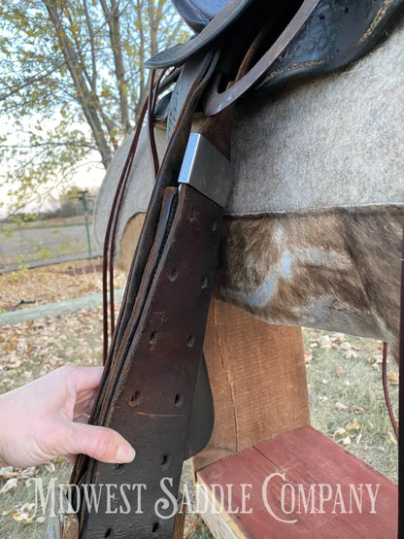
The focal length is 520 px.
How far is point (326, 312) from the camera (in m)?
0.50
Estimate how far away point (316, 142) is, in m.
0.47
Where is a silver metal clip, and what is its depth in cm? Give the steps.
Pixel: (207, 170)
Opposite edges: (189, 136), (225, 205)
Size in the image = √((225 - 189)² + (205 - 136)²) = 78 px
Physical size ≈ 8.0 cm
Depth = focal length · physical size / size in the image = 520 · 8.0 / 78 = 53.3 cm
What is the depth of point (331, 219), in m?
0.45
